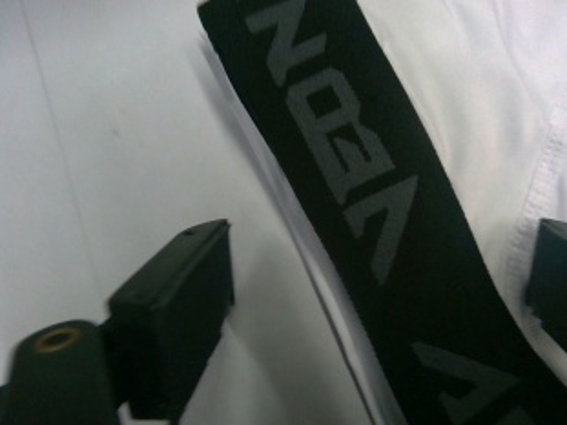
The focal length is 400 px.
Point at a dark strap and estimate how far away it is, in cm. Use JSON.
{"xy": [474, 387], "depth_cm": 7.9}
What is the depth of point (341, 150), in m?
0.090
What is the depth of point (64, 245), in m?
0.107
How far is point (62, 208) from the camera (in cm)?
11.0
